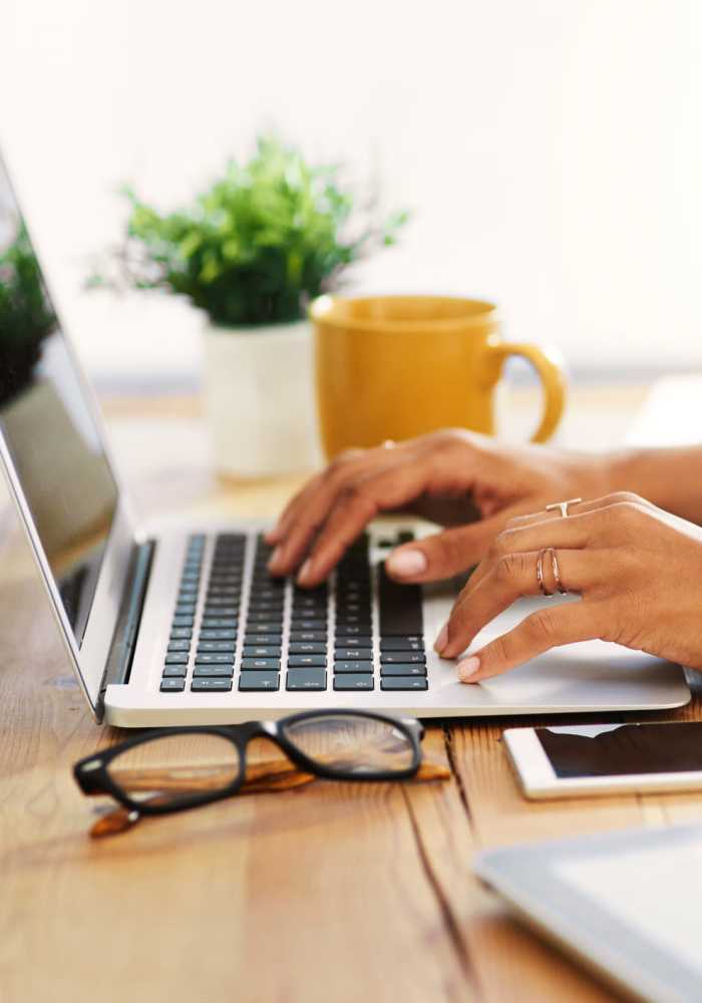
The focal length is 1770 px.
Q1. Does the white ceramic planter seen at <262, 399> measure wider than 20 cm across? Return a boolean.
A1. false

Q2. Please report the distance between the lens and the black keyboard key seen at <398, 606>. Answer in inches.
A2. It's roughly 30.5 in from the lens.

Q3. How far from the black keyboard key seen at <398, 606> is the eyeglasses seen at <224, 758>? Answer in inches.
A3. Close to 6.0 in.

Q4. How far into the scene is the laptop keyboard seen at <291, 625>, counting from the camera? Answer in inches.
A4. I'd say 29.9 in.

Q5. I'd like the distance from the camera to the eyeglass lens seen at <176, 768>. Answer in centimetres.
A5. I'd say 64.7 cm.

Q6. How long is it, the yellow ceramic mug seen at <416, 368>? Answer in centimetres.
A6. Around 12.9 cm long.

